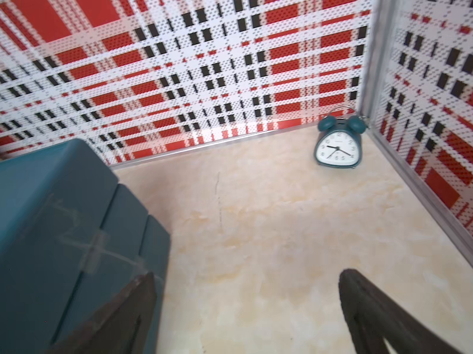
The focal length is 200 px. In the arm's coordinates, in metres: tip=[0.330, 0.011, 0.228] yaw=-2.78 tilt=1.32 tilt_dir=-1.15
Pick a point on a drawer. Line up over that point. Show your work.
Drawer: at (36, 229)
Where the gripper would land: below the image
Offset right in the image ≈ -0.176 m
Offset up in the image ≈ 0.056 m
Image right, in the arm's axes = (cos(yaw), sin(yaw)) = (cos(-2.78), sin(-2.78)) = (-0.935, -0.354)
Image up, in the arm's axes = (-sin(yaw), cos(yaw)) = (0.354, -0.935)
Move = offset right × image right + offset up × image up = -0.176 × (-0.935, -0.354) + 0.056 × (0.354, -0.935) = (0.184, 0.010) m
Target = tip + move = (0.330, 0.011) + (0.184, 0.010) = (0.514, 0.021) m
Length of the move = √(0.184² + 0.010²) = 0.184 m
Lined up already (within 0.02 m)? 0.184 ≥ 0.02, so no
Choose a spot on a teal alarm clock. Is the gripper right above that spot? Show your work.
Teal alarm clock: at (338, 146)
Where the gripper would land: below the image
Offset right in the image ≈ 0.150 m
Offset up in the image ≈ 0.284 m
Image right, in the arm's axes = (cos(yaw), sin(yaw)) = (cos(-2.78), sin(-2.78)) = (-0.935, -0.354)
Image up, in the arm's axes = (-sin(yaw), cos(yaw)) = (0.354, -0.935)
Move = offset right × image right + offset up × image up = 0.150 × (-0.935, -0.354) + 0.284 × (0.354, -0.935) = (-0.040, -0.319) m
Target = tip + move = (0.330, 0.011) + (-0.040, -0.319) = (0.290, -0.308) m
Length of the move = √((-0.040)² + (-0.319)²) = 0.321 m
Lined up (within 0.02 m)? 0.321 ≥ 0.02, so no
